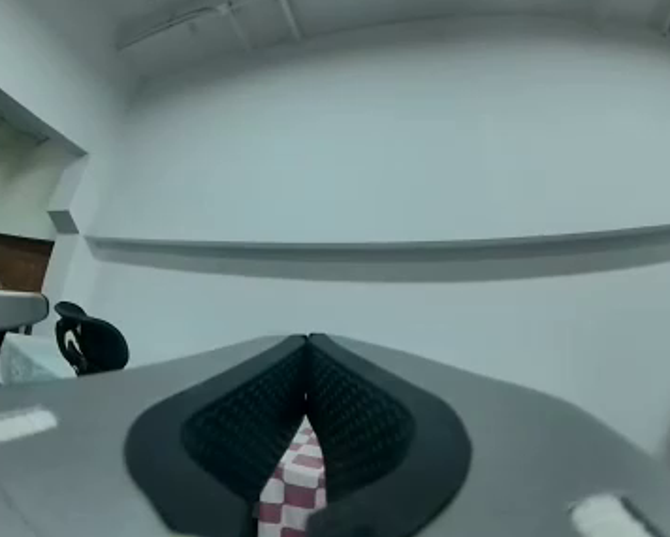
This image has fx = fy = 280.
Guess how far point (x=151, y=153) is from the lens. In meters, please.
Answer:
The camera is separated from point (x=151, y=153) by 1.693 m.
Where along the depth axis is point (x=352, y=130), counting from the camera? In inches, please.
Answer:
Looking through the camera, point (x=352, y=130) is about 53.7 in away.
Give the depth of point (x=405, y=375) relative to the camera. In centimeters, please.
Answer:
From where the picture was taken, point (x=405, y=375) is about 8.7 cm away.
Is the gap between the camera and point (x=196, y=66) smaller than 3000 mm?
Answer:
Yes.
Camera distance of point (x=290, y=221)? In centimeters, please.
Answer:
Point (x=290, y=221) is at a depth of 132.9 cm.
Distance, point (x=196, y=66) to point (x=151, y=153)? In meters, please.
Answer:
The real-world distance between point (x=196, y=66) and point (x=151, y=153) is approximately 0.928 m.
